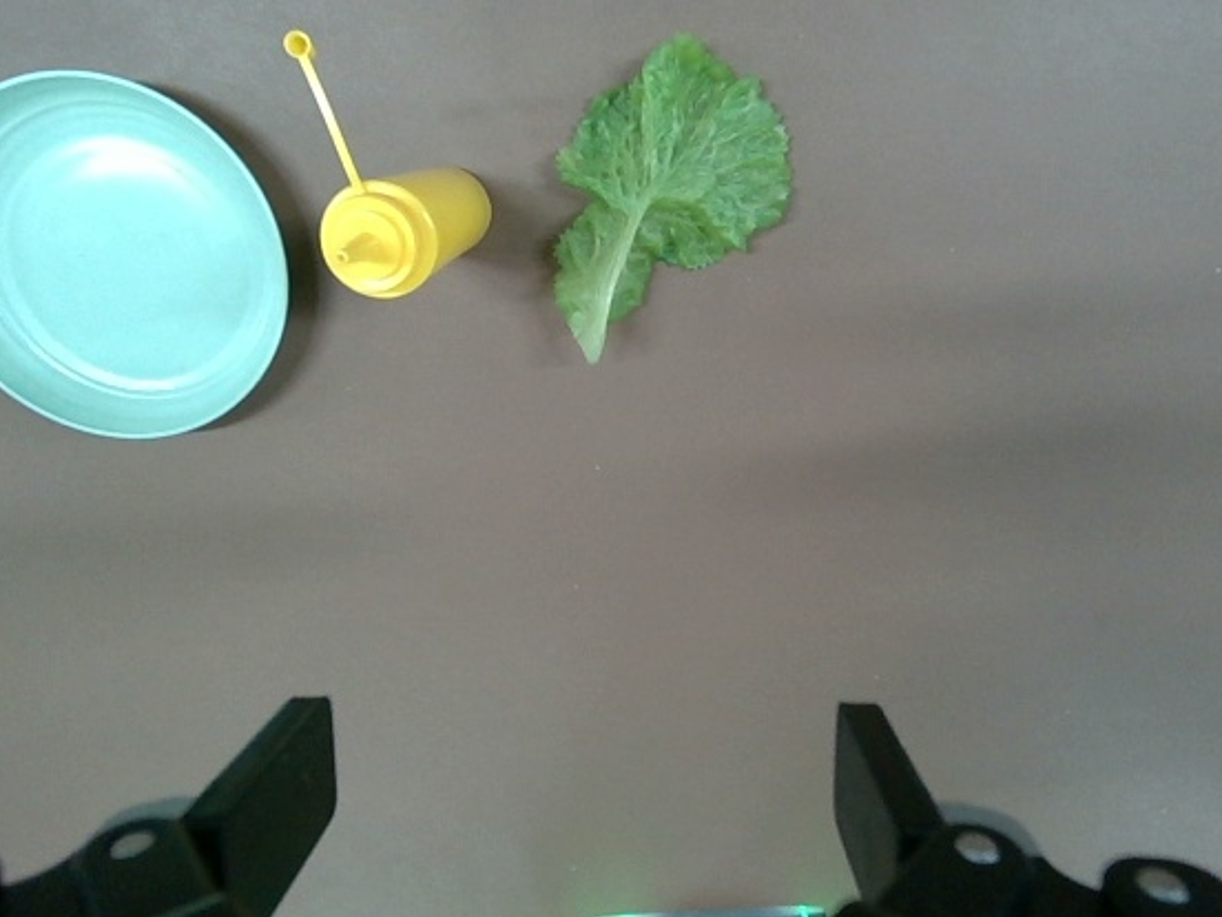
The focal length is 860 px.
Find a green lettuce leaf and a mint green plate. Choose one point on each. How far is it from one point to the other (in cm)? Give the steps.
Green lettuce leaf: pixel (676, 151), depth: about 45.2 cm
Mint green plate: pixel (116, 284), depth: about 48.5 cm
Difference in the image plane: about 32.5 cm
Depth difference = 48.5 - 45.2 = 3.3 cm
Distance = sqrt(difference in the image plane^2 + depth difference^2) = sqrt(32.5^2 + 3.3^2) = 32.7 cm
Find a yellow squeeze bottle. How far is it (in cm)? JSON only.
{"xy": [390, 231], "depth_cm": 33.4}
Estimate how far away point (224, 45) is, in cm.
45.1
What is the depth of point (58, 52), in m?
0.45
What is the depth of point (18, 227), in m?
0.47
